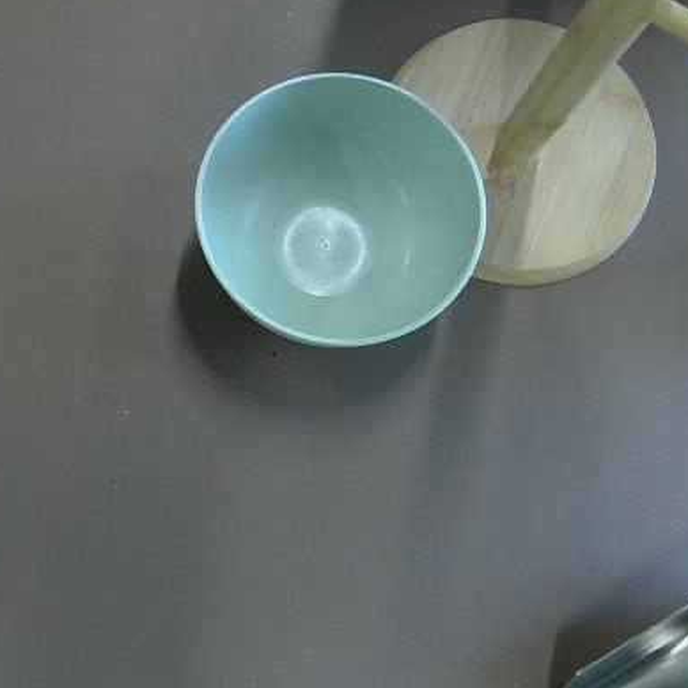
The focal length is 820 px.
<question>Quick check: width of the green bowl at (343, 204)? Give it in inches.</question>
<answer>5.2 inches.</answer>
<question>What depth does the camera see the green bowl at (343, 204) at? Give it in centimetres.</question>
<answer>42.4 centimetres.</answer>
